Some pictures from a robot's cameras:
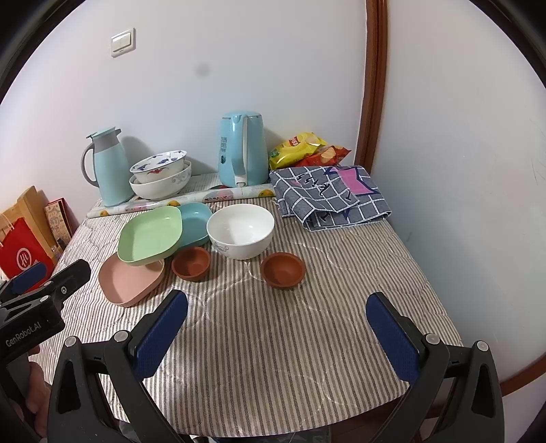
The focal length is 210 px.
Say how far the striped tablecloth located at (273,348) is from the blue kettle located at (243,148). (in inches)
I'd say 15.9 inches.

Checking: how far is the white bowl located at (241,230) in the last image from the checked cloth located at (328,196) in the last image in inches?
The distance is about 8.8 inches.

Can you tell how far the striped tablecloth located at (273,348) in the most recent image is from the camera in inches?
10.2 inches from the camera.

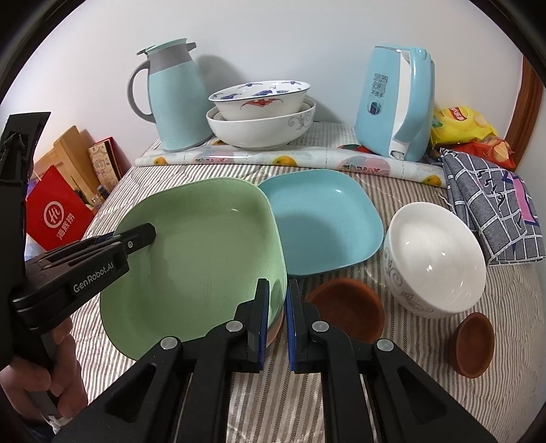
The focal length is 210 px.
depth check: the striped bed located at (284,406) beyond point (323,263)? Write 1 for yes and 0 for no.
0

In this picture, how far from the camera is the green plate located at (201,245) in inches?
Approximately 6.5 inches.

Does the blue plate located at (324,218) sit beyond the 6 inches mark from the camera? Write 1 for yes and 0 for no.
1

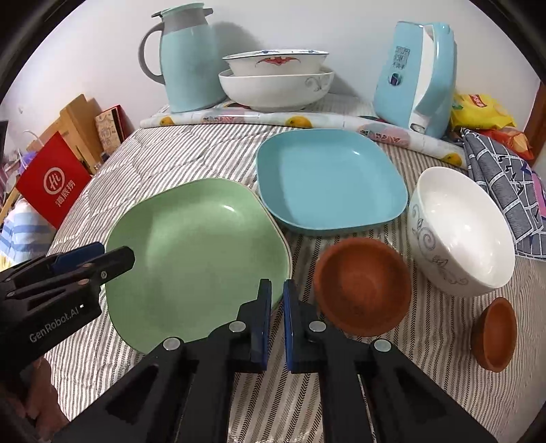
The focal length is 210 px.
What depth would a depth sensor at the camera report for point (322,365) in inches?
About 2.4 inches from the camera.

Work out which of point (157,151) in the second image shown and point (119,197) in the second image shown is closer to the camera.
Point (119,197) in the second image shown, it seems.

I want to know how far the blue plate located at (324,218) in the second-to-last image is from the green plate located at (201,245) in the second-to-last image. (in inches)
Somewhere around 5.8 inches.

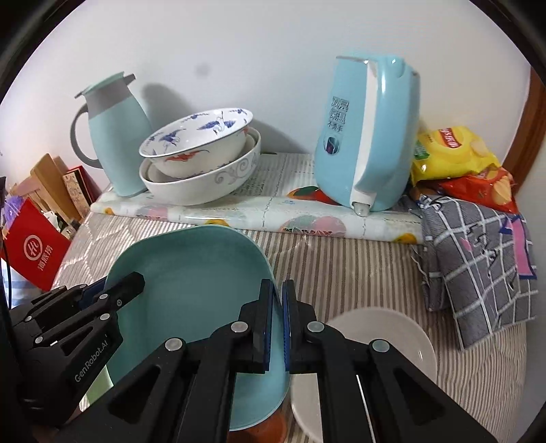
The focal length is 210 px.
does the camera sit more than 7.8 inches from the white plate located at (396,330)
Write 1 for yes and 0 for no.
0

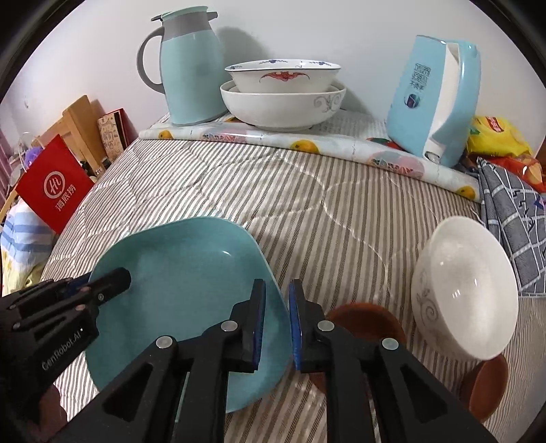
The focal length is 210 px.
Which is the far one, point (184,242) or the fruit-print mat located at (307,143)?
The fruit-print mat located at (307,143), I'd say.

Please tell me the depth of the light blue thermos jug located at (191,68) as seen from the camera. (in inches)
That's 9.9 inches.

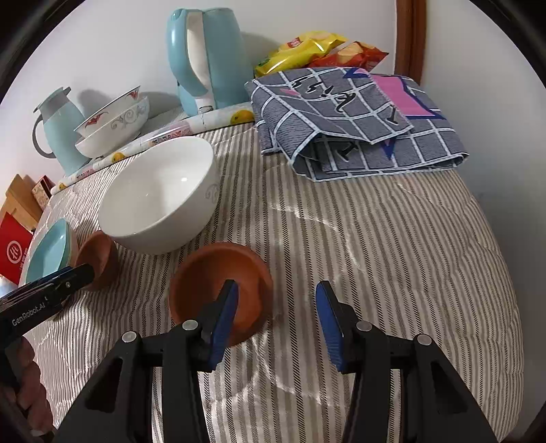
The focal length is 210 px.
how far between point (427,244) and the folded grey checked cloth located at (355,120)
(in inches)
~6.3 inches

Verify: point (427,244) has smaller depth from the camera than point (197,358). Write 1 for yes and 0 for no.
0

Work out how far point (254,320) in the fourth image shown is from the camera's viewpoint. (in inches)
3.2 inches from the camera.

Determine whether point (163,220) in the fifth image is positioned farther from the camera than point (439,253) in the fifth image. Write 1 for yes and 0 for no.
1

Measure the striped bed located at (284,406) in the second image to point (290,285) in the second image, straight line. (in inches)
It comes to 5.0 inches.

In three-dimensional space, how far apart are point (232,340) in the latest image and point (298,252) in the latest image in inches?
Roughly 3.3 inches.

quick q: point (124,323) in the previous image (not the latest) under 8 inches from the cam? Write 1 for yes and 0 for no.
1

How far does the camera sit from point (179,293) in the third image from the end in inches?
It's roughly 5.6 inches from the lens.

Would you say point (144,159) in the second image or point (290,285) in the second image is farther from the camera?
The farther one is point (144,159) in the second image.

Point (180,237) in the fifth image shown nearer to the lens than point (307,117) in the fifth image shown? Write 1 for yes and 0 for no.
1

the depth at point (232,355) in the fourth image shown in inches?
Point (232,355) in the fourth image shown sits about 2.4 inches away.

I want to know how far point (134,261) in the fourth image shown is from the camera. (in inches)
It's 5.5 inches away.

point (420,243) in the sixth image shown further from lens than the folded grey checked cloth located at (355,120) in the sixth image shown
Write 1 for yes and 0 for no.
0

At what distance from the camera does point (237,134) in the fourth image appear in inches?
Around 9.5 inches.

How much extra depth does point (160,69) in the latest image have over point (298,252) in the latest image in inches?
My estimate is 5.9 inches.

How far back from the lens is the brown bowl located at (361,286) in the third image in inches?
5.8 inches, roughly.

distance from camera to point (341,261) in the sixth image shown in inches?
Somewhere near 6.2 inches.

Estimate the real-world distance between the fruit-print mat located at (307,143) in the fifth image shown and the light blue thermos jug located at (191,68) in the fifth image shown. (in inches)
About 9.6 inches, straight-line.

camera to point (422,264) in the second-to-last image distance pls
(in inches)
About 4.8 inches from the camera.

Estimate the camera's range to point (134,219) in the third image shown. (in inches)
Close to 6.4 inches.

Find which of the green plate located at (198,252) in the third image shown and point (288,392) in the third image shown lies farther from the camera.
That's the green plate located at (198,252) in the third image shown.

